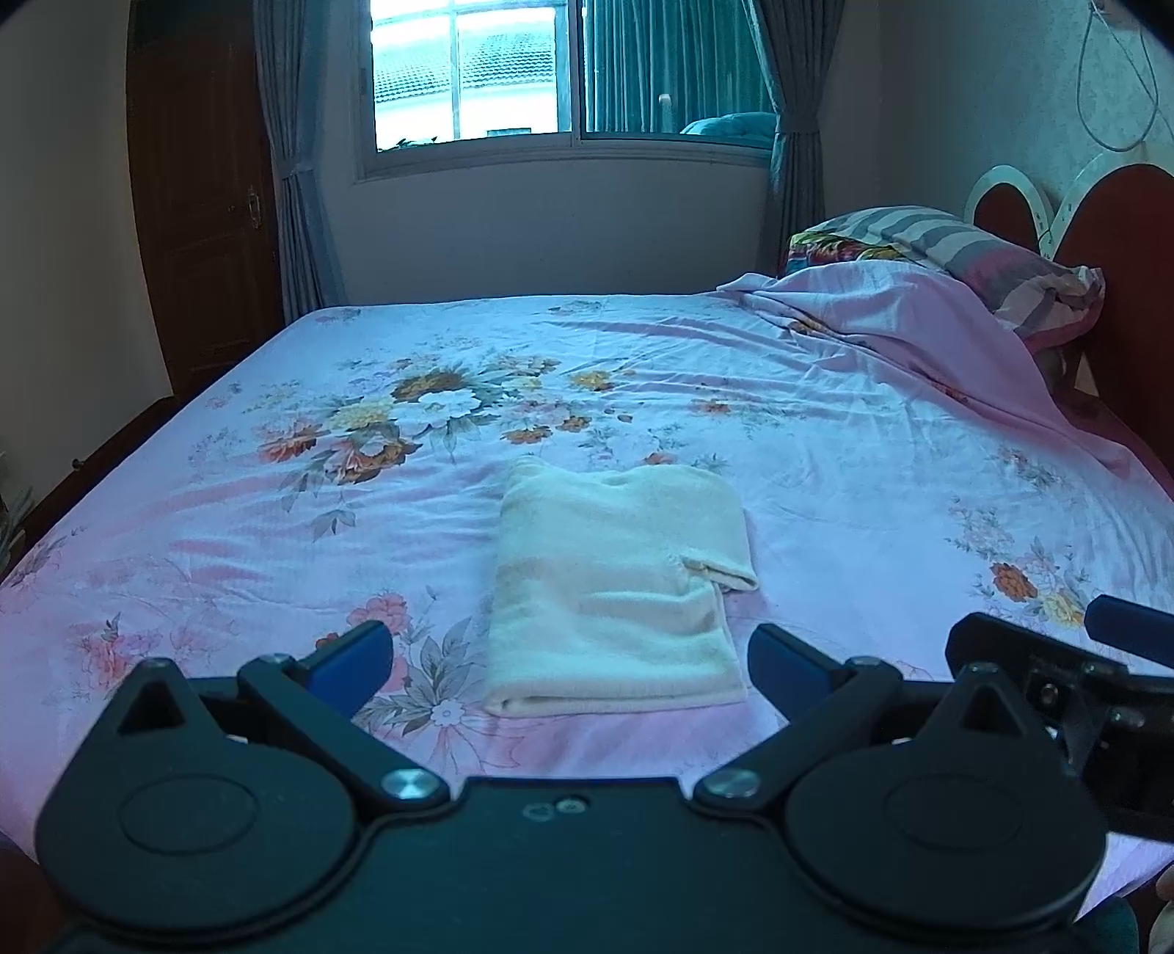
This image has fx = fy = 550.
Taking depth into account, what's the distance between the brown door at (197, 205) and the striped pillow at (976, 257)? Round it.

110 inches.

Taking depth into account, what's the distance between the pink floral bedsheet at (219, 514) and the bunched pink cover at (916, 315)? Round it.

45 inches.

What's the actual width across the small cream garment? Round it.

8 inches.

Which is nearer to us in this shot, the bunched pink cover or the pink floral bedsheet?

The pink floral bedsheet.

Of the striped pillow and the small cream garment, which sits deeper in the scene?

The striped pillow.

